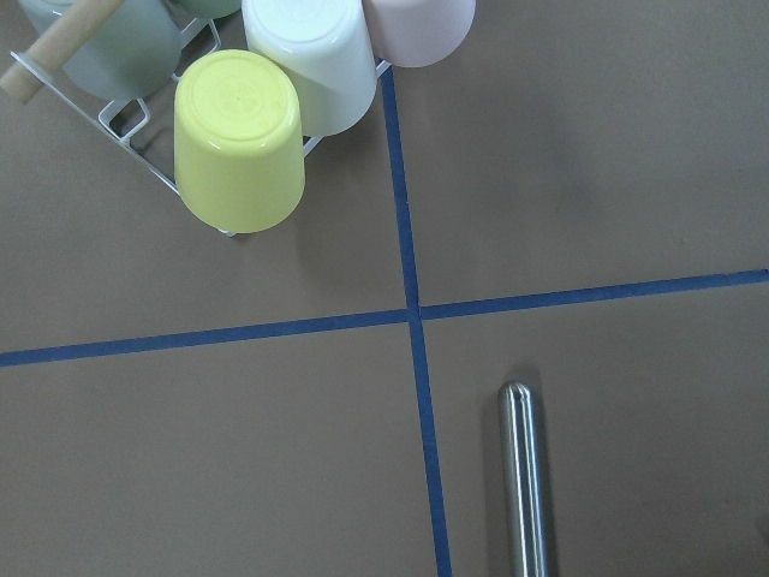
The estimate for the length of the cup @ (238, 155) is 0.096 m.
